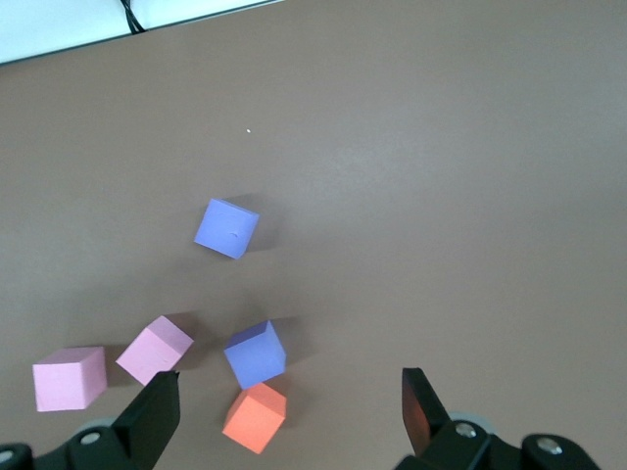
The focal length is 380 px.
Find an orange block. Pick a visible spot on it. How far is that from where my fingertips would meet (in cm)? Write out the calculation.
Where the fingertips would meet: pixel (290, 374), depth ≈ 16.4 cm
Orange block: pixel (254, 418), depth ≈ 49.8 cm
Forward = object depth − fingertip depth = 49.8 − 16.4 = 33.4 cm
Right of the fingertips ≈ -7.0 cm
Down from the fingertips ≈ 18.1 cm
Straight-line distance = √(forward² + right² + down²) = √(33.4² + (-7.0)² + 18.1²) = 38.6 cm
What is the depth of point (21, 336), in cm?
54.0
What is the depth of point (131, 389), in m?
0.550
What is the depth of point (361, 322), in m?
0.554
